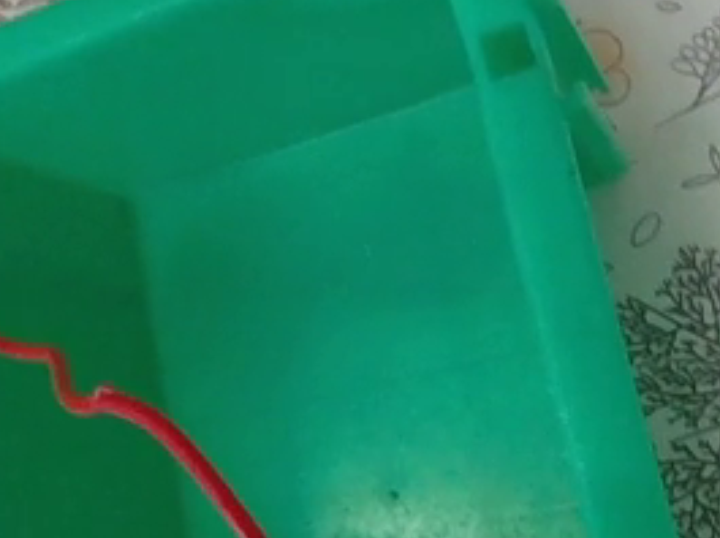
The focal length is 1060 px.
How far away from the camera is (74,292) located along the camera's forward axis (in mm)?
218

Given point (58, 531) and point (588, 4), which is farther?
point (588, 4)

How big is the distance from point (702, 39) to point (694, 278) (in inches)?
1.84

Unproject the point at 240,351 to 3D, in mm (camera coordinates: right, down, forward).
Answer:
(-27, 18, 235)

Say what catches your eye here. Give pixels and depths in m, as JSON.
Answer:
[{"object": "green bin", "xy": [349, 218], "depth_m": 0.229}]

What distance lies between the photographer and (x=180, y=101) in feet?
0.647

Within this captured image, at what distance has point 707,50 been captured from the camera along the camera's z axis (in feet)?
0.689

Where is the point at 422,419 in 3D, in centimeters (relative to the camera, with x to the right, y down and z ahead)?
(1.2, 3.0, 21.8)

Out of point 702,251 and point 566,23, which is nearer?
point 566,23

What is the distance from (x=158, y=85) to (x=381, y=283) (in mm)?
65

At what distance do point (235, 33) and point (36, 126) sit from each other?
0.045 metres

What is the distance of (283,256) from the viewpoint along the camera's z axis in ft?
0.766

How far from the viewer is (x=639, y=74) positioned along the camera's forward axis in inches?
8.43

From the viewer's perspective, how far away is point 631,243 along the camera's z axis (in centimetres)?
21.1

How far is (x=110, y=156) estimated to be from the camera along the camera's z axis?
0.706 feet

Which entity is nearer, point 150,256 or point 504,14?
point 504,14

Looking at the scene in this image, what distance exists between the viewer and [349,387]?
0.225 metres

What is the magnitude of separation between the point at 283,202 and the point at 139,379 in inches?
1.98
